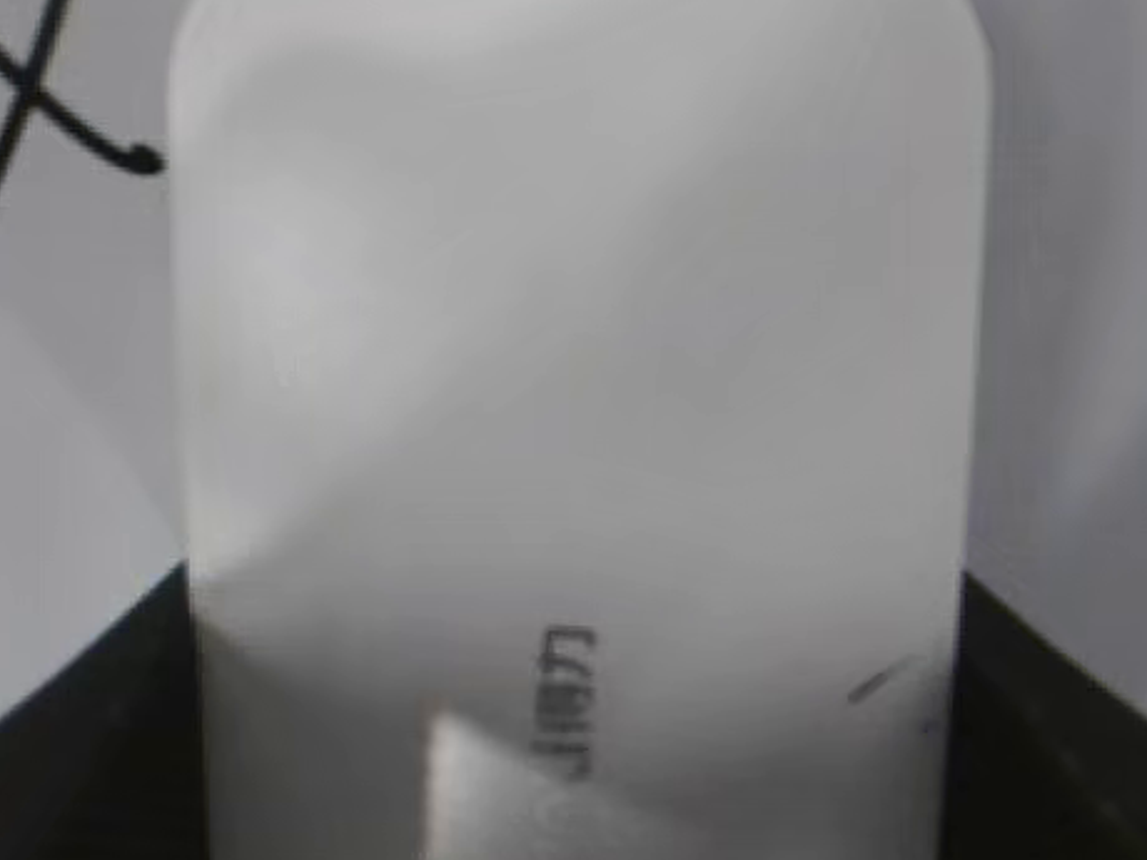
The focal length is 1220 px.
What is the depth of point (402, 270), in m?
0.092
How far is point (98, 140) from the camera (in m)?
0.120
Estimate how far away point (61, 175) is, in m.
0.121
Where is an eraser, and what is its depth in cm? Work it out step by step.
Pixel: (572, 312)
Edge pixels: (183, 449), (968, 449)
Size in the image = 968 - 183 = 785 px
Physical size ~ 6.1 cm
Distance = focal length * physical size / size in the image = 1220 * 6.1 / 785 = 9.5 cm
